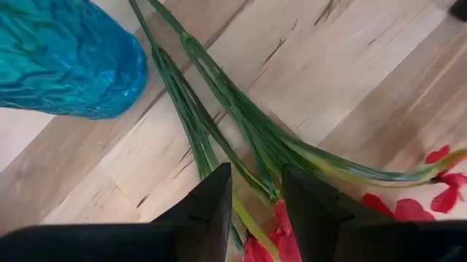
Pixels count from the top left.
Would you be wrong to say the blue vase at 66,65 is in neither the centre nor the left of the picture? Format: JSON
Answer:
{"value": "yes"}
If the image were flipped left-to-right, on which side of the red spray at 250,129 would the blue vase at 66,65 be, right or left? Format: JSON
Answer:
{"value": "right"}
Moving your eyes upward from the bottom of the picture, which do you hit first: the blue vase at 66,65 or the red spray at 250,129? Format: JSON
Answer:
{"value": "the red spray"}
